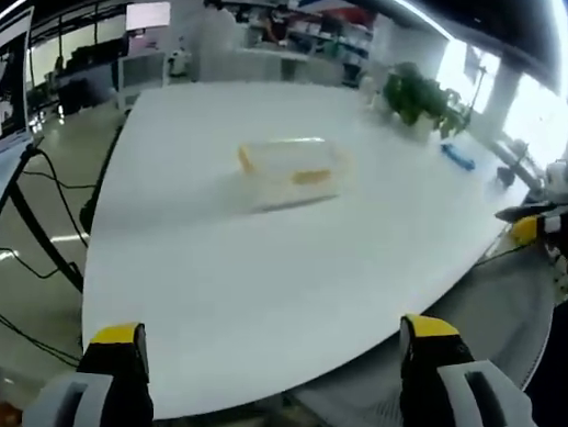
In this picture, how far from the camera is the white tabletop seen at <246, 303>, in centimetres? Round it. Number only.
27

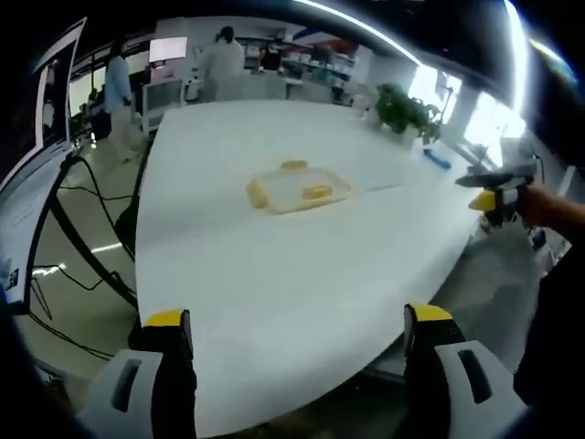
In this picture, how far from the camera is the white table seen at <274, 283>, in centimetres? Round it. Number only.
24

